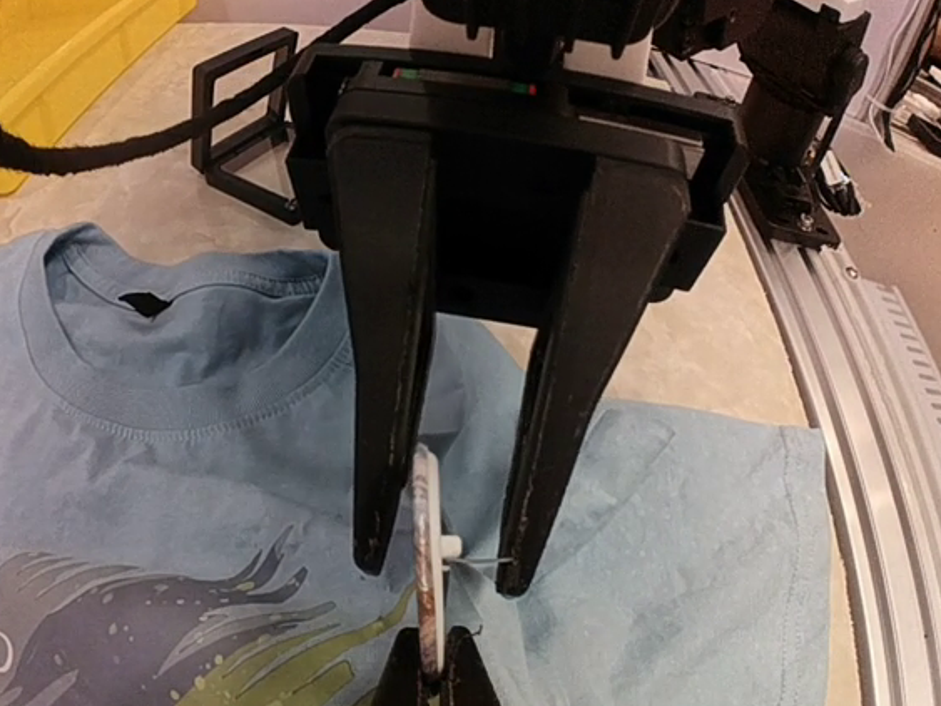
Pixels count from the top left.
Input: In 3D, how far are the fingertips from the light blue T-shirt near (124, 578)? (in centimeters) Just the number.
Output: 12.6
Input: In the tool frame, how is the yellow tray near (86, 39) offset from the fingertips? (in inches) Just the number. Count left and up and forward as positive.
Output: 9.1, 5.6, 12.6
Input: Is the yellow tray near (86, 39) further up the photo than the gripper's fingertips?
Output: Yes.
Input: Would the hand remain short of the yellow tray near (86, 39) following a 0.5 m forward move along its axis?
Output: No.
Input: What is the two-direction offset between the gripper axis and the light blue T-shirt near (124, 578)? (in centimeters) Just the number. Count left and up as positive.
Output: 9.9, -5.2
